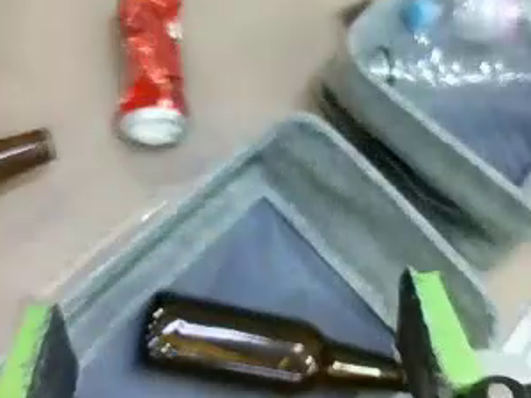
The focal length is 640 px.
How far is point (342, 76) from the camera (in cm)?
47.5
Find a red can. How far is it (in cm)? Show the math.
Pixel: (149, 59)
Edge pixels: (121, 62), (181, 62)
Span in the image = 181 - 121 = 60 px
Actual span ~ 4.6 cm
Depth = focal length * actual span / span in the image = 640 * 4.6 / 60 = 49.1 cm
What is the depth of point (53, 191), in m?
0.459
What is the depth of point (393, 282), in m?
0.464
